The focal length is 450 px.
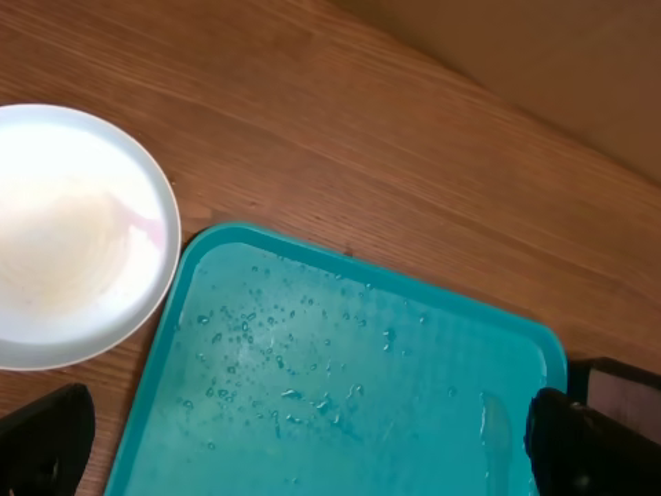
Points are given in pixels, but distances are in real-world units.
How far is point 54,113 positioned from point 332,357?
29.1 centimetres

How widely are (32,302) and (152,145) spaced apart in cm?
15.2

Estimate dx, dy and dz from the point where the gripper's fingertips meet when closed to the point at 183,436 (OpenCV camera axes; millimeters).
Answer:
(-107, 110, 241)

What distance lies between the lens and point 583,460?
3.09 inches

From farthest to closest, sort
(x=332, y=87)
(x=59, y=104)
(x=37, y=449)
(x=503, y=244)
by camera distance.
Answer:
(x=503, y=244), (x=332, y=87), (x=59, y=104), (x=37, y=449)

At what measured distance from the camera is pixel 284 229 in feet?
1.315

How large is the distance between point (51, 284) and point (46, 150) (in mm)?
100

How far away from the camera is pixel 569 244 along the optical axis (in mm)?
539

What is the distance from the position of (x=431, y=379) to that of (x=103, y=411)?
0.286 metres

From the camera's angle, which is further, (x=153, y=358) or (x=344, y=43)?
(x=344, y=43)

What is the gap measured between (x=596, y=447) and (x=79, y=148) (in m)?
0.361

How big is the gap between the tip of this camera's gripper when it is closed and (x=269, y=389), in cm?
29.0

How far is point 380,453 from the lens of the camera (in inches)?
15.71

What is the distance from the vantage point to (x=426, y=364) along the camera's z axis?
1.416 feet

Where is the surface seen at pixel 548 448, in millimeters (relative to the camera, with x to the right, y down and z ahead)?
(43, 39, 89)

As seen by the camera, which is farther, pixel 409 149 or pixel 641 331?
pixel 641 331

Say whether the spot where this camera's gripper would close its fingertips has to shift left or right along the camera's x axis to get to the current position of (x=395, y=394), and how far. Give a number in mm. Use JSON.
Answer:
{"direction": "right", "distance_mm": 65}

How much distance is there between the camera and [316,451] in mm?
376

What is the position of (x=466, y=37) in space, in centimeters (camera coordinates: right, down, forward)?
(13.7, -21.3, 45.8)

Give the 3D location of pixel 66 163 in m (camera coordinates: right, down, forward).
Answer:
(-0.200, -0.064, 0.329)

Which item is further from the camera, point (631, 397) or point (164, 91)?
point (631, 397)

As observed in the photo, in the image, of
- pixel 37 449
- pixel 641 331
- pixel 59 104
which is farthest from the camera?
pixel 641 331

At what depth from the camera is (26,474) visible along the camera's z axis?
73mm

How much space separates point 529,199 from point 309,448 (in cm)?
36.7

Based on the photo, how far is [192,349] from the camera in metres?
0.349

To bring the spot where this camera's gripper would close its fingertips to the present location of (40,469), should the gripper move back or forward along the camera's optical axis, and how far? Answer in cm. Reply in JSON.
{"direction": "back", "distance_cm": 1.8}

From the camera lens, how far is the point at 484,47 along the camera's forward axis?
1.522 feet
